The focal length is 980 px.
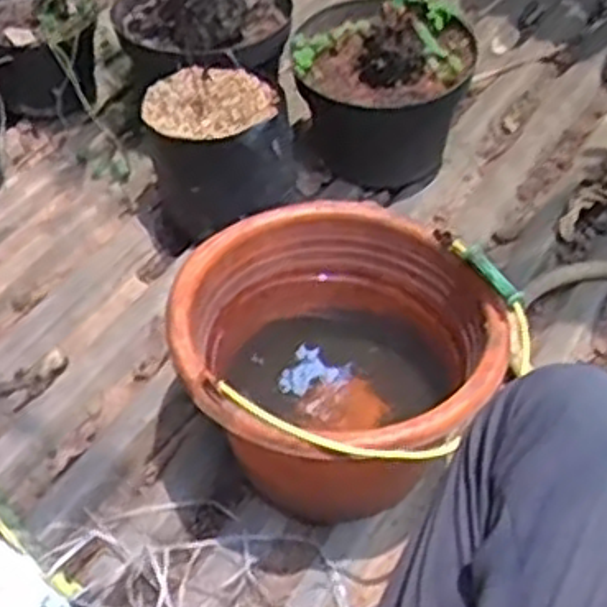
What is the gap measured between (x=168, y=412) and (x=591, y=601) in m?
0.548

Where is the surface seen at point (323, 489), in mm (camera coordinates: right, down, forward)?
(18, 167, 873)

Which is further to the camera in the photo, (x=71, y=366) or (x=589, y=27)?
(x=589, y=27)

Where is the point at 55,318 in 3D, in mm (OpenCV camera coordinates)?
(-272, 17, 1087)

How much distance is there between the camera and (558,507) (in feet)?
1.629

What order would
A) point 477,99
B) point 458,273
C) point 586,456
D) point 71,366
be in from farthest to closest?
point 477,99
point 71,366
point 458,273
point 586,456

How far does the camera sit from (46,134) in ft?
4.298

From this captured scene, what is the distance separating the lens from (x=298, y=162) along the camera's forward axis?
3.956ft

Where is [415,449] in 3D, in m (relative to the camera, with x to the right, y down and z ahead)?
(0.082, 0.107, 0.708)

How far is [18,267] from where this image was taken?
1125 millimetres

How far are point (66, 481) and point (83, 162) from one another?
0.478 m

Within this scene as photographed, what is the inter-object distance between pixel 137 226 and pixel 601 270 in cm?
54.3

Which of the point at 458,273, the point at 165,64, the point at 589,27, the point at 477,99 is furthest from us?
the point at 589,27

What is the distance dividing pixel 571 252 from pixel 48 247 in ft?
2.012

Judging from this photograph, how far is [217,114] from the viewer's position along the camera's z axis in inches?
42.17

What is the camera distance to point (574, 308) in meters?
1.068

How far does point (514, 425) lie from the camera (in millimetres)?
544

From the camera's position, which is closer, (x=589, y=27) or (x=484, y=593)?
(x=484, y=593)

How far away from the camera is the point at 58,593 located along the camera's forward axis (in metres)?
0.812

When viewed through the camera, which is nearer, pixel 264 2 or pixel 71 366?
pixel 71 366

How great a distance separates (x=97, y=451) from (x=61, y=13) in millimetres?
629

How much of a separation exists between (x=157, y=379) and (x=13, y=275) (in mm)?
224

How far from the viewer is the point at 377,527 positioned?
885 mm
